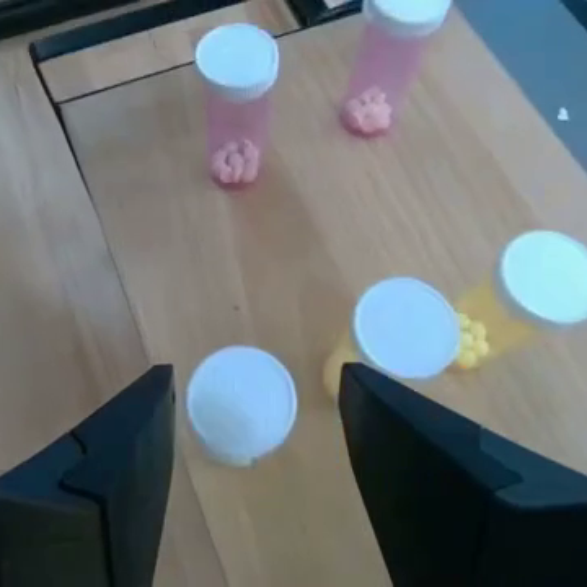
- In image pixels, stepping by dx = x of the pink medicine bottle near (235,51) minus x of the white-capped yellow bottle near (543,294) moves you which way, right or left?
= left
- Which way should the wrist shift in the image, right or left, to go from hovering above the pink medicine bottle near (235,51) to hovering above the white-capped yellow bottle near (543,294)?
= right
